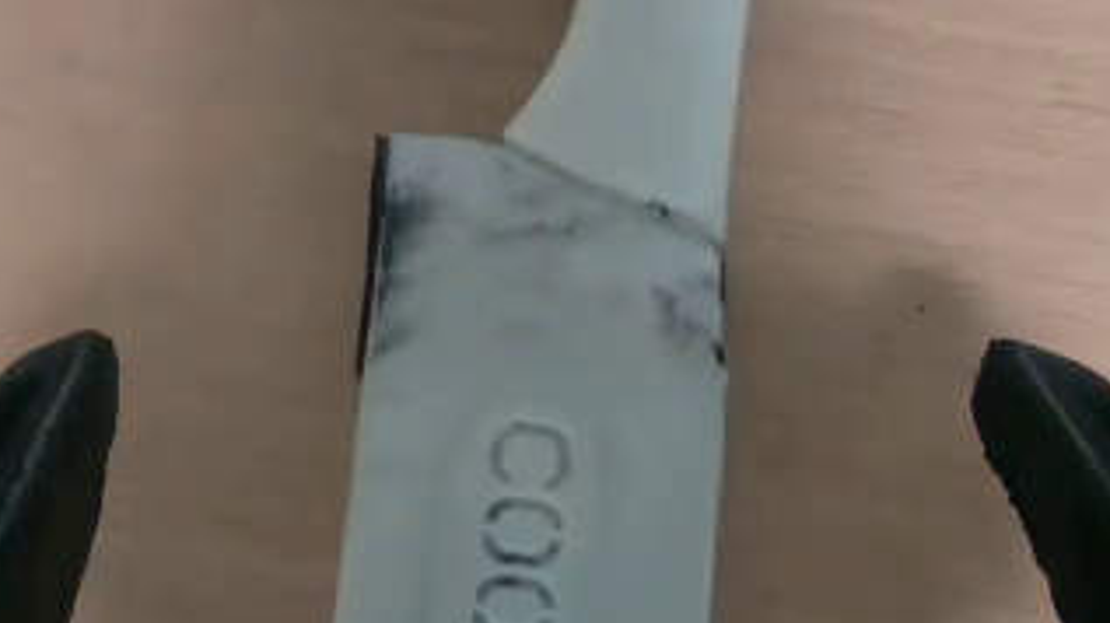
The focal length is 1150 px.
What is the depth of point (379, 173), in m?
0.135
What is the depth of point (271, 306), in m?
0.143
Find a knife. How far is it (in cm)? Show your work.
Pixel: (540, 400)
Edges: (358, 365), (727, 403)
Apparent size = sqrt((727 - 358)^2 + (403 - 365)^2) = 371 px
Actual size ≈ 4.1 cm
Distance = focal length * actual size / apparent size = 1150 * 4.1 / 371 = 12.7 cm
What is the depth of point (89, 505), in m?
0.118
